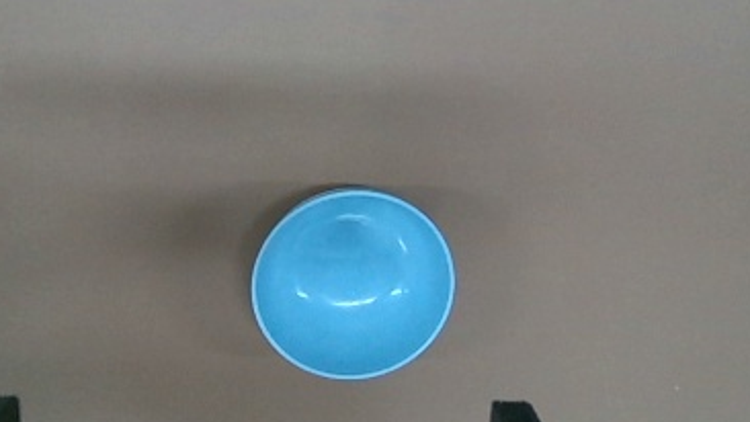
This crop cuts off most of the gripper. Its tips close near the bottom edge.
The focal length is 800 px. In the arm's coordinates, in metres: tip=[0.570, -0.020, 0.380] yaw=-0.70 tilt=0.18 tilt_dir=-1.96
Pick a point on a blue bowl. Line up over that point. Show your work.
Blue bowl: at (355, 285)
Spot straight below the gripper: (262, 67)
Error right in the picture ≈ 0.062 m
Error up in the picture ≈ -0.159 m
Picture right, in the arm's axes = (cos(yaw), sin(yaw)) = (cos(-0.70), sin(-0.70)) = (0.765, -0.644)
Picture up, in the arm's axes = (-sin(yaw), cos(yaw)) = (0.644, 0.765)
Move = error right × picture right + error up × picture up = 0.062 × (0.765, -0.644) + (-0.159) × (0.644, 0.765) = (-0.055, -0.162) m
Goal = tip + move = (0.570, -0.020) + (-0.055, -0.162) = (0.515, -0.182) m
Distance to move = √((-0.055)² + (-0.162)²) = 0.171 m
Already lined up (within 0.02 m)? 0.171 ≥ 0.02, so no
